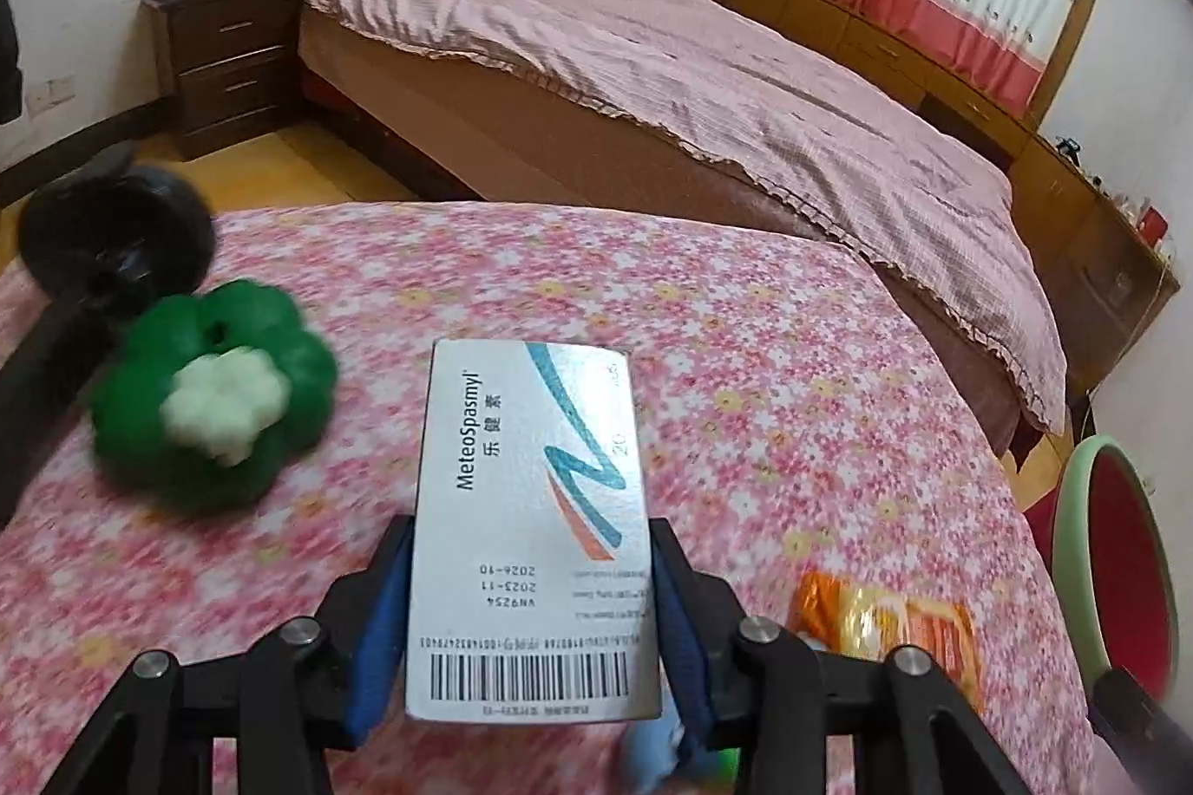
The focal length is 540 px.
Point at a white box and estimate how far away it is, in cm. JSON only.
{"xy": [531, 599], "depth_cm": 9.6}
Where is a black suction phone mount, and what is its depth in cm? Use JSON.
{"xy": [116, 235], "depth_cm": 15.2}
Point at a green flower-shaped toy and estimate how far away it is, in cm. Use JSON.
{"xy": [218, 387], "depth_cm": 13.2}
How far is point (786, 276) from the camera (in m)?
0.292
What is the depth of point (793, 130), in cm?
67.6
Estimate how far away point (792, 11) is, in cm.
212.2
